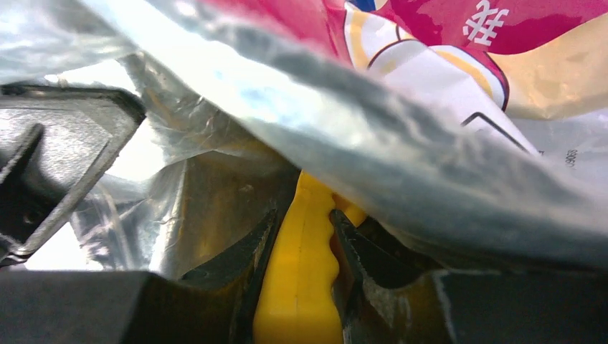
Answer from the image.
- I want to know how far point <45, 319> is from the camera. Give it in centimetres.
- About 3 centimetres from the camera.
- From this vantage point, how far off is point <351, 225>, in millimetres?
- About 114 millimetres.
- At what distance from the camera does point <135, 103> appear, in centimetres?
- 10 centimetres.
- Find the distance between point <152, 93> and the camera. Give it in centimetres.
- Close to 10 centimetres.
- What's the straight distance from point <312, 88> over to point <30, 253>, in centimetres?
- Estimated: 14 centimetres.
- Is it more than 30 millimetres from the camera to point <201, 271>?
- Yes.
